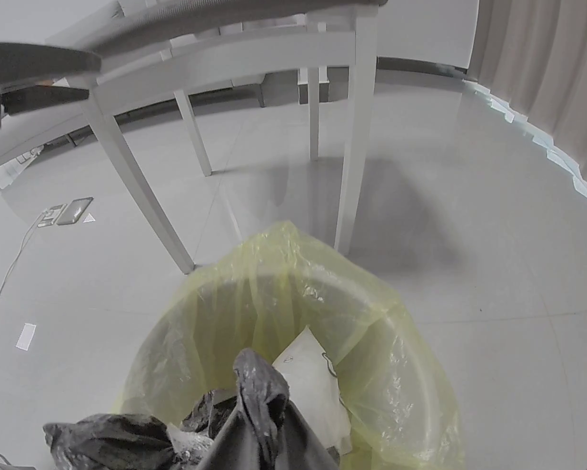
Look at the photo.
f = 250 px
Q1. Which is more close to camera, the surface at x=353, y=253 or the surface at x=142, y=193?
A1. The surface at x=142, y=193 is closer to the camera.

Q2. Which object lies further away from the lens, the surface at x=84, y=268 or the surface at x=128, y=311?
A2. The surface at x=84, y=268, I'd say.

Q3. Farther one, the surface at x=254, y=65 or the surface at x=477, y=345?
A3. The surface at x=477, y=345 is further.

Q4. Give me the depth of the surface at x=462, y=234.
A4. I'd say 54.2 centimeters.

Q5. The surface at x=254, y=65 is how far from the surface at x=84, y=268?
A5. Around 65.1 centimeters, point to point.

